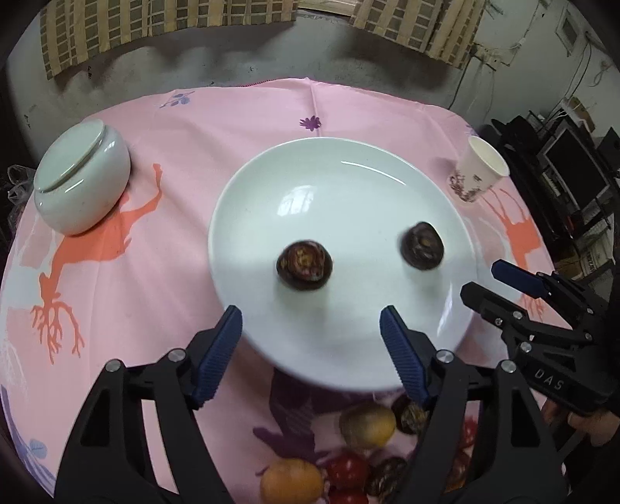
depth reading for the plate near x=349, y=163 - 25.9 cm
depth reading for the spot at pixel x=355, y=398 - 16.0 cm
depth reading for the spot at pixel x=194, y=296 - 17.7 cm
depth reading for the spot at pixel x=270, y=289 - 18.6 cm
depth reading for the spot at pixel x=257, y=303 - 17.4 cm
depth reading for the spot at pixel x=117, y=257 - 17.2 cm
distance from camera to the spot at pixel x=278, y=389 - 15.5 cm
